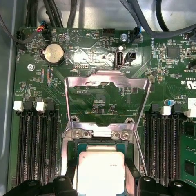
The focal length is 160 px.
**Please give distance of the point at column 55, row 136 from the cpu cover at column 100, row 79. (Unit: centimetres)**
7.1 centimetres.

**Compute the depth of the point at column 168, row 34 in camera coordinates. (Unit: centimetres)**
16.4 centimetres.

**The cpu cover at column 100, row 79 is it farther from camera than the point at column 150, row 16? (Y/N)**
N.

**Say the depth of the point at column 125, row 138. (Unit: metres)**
0.157 metres.

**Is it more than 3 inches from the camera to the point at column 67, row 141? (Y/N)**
Y.

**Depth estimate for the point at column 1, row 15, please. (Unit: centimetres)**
13.7 centimetres.

